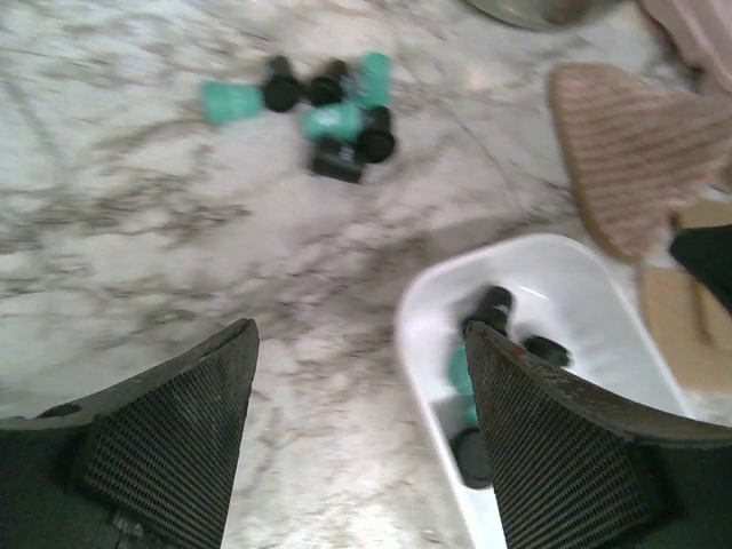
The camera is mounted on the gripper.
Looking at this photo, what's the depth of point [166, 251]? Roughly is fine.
approx. 33 centimetres

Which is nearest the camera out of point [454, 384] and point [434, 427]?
point [434, 427]

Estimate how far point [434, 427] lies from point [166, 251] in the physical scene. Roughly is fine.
approx. 23 centimetres

